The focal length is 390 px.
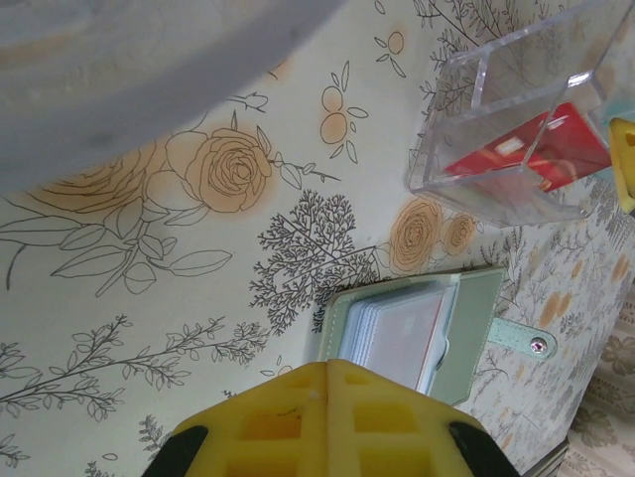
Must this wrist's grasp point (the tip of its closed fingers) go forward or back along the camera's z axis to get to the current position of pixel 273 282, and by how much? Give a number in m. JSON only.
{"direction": "forward", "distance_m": 0.052}

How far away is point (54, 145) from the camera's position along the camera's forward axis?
0.297 ft

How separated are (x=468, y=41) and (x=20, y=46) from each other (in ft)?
0.548

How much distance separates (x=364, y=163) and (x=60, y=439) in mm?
138

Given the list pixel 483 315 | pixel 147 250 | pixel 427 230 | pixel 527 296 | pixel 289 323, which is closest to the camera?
pixel 147 250

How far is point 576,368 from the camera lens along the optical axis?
0.539 meters

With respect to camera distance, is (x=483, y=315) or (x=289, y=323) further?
(x=483, y=315)

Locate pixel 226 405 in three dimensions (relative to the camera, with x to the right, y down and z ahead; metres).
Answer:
(-0.017, 0.031, 0.071)

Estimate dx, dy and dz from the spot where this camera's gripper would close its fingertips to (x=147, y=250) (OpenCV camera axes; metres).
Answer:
(-0.052, -0.031, 0.019)

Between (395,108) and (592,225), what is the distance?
32.7 centimetres

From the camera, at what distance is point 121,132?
0.099 metres

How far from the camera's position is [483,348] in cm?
27.8

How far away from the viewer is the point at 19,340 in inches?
3.88

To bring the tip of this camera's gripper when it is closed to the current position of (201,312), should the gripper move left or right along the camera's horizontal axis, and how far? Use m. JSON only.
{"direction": "left", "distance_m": 0.042}

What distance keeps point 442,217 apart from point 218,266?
0.125 meters

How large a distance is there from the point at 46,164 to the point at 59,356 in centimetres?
5.3

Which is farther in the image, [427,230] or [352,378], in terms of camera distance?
[427,230]

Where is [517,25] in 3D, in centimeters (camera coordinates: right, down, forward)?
(10.0, -10.8, 19.4)

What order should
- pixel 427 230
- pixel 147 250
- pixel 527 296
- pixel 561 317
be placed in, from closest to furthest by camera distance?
1. pixel 147 250
2. pixel 427 230
3. pixel 527 296
4. pixel 561 317

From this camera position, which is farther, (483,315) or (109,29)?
(483,315)

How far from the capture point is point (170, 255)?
0.385 feet

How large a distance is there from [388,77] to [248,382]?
0.433ft

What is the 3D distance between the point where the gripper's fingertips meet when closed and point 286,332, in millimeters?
67

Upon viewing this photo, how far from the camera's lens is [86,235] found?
0.101 metres

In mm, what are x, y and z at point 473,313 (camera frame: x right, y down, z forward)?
(99, 48, 249)

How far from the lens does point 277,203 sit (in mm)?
136

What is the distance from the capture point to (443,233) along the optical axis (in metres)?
0.209
